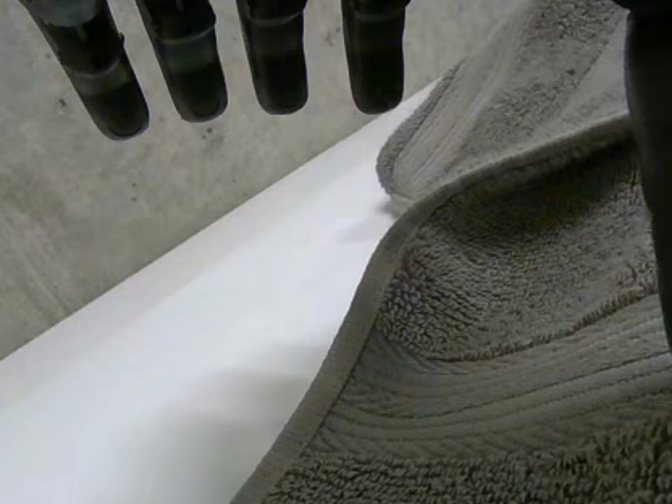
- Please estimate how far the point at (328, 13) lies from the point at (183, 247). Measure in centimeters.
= 34.5
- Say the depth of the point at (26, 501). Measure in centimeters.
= 23.0
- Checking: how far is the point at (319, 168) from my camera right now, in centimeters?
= 63.0
